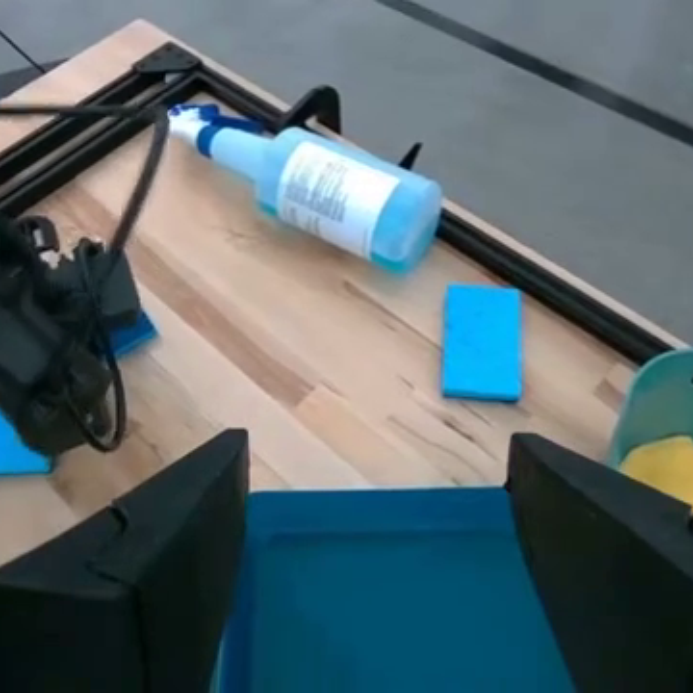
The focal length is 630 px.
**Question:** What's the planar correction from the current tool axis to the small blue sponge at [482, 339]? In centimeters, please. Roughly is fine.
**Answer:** right: 12, down: 12

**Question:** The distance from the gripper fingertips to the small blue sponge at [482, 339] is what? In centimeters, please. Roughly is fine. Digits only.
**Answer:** 44

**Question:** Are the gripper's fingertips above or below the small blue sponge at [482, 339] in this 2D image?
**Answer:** below

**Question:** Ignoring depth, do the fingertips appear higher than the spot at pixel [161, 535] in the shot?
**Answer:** yes

